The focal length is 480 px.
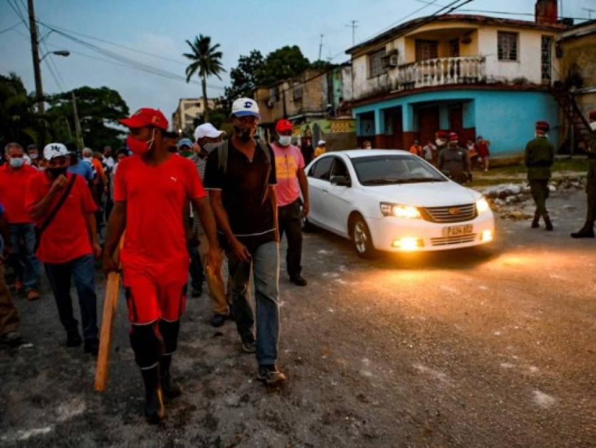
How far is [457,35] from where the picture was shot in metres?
23.3

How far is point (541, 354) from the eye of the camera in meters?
3.69

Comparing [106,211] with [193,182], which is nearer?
[193,182]

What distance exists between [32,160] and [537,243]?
8604 millimetres

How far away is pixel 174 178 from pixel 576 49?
26.2m

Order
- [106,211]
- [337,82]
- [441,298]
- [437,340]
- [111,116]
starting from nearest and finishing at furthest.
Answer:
[437,340], [441,298], [106,211], [337,82], [111,116]

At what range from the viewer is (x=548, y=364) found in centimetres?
353

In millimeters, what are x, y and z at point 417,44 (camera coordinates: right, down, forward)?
(6015, -8973, 23906)

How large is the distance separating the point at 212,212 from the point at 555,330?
123 inches

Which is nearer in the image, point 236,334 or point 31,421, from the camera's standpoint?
point 31,421

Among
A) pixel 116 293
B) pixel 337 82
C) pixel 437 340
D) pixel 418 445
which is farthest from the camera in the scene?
pixel 337 82

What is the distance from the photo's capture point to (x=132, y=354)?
405cm

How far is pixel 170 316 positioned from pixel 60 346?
1.96 meters

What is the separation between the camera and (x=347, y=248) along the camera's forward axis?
7.88 meters

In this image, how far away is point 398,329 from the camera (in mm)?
4305

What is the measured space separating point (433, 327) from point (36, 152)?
23.8 feet

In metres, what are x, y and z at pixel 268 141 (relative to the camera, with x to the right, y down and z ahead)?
(-2.49, -7.07, 40.69)

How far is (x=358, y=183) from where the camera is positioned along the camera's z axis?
722 centimetres

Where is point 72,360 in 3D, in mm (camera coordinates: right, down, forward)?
(-1890, 1139, 3998)

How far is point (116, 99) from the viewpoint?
66000mm

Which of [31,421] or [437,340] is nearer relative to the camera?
[31,421]

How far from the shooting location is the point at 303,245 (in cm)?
827

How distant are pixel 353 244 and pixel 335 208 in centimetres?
81
